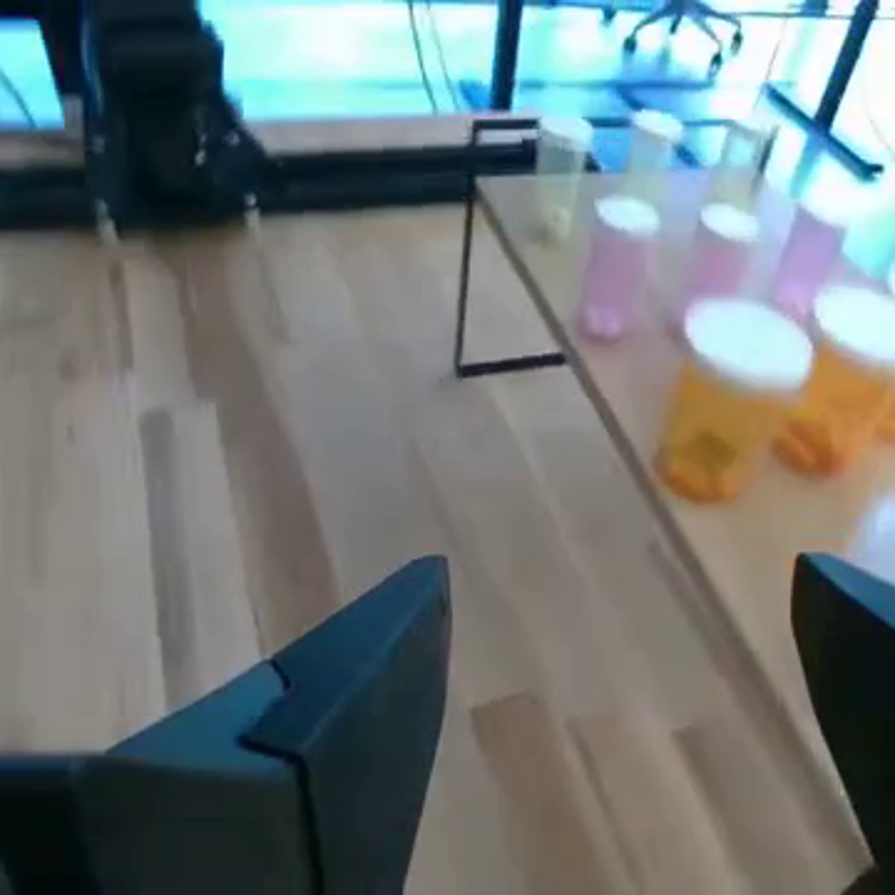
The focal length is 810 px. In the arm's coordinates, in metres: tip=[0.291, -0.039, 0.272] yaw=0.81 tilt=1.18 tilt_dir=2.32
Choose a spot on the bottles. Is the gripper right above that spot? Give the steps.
Bottles: at (742, 399)
Where the gripper would land: below the image
Error right in the image ≈ 0.064 m
Error up in the image ≈ 0.146 m
Image right, in the arm's axes = (cos(yaw), sin(yaw)) = (cos(0.81), sin(0.81)) = (0.689, 0.724)
Image up, in the arm's axes = (-sin(yaw), cos(yaw)) = (-0.724, 0.689)
Move = error right × image right + error up × image up = 0.064 × (0.689, 0.724) + 0.146 × (-0.724, 0.689) = (-0.062, 0.147) m
Goal = tip + move = (0.291, -0.039) + (-0.062, 0.147) = (0.229, 0.108) m
Distance to move = √((-0.062)² + 0.147²) = 0.160 m
Lined up (within 0.02 m)? 0.160 ≥ 0.02, so no
